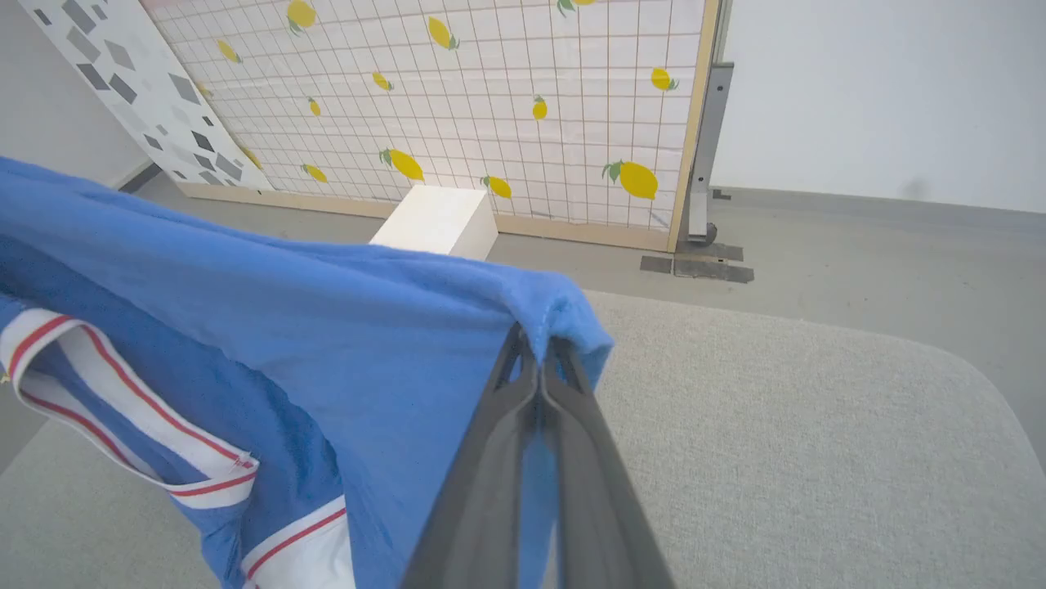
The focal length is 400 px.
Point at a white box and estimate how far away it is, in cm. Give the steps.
Pixel: (438, 222)
Edges: (392, 212), (496, 227)
Apparent size = sqrt((496 - 392)^2 + (227 - 212)^2) = 105 px
True size ≈ 27.4 cm
Depth = focal length * true size / apparent size = 400 * 27.4 / 105 = 104.4 cm
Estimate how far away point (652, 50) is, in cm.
68.1
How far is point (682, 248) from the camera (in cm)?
99.4
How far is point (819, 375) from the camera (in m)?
0.387
